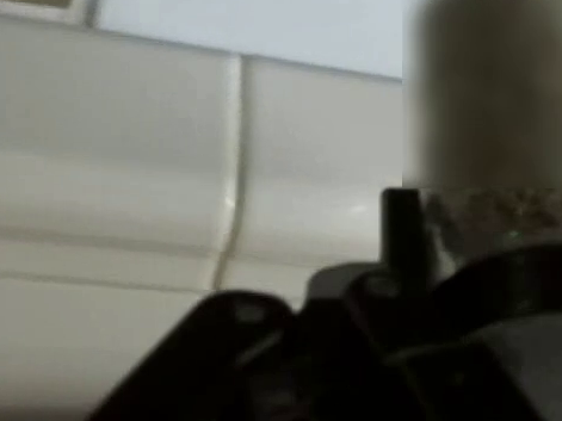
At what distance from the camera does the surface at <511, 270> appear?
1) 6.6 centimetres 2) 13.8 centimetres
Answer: 2) 13.8 centimetres
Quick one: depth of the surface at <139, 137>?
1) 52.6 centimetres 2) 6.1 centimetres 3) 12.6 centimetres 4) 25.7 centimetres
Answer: 4) 25.7 centimetres
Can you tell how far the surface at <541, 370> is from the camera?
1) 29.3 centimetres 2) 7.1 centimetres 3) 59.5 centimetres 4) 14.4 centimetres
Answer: 4) 14.4 centimetres
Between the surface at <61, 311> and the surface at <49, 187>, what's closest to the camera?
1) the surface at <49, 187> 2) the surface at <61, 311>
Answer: 1) the surface at <49, 187>
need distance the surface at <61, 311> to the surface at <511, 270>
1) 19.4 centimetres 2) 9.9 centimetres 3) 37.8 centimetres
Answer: 1) 19.4 centimetres
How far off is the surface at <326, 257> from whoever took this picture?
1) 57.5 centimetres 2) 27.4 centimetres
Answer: 2) 27.4 centimetres
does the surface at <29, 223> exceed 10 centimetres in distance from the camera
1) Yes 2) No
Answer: 1) Yes
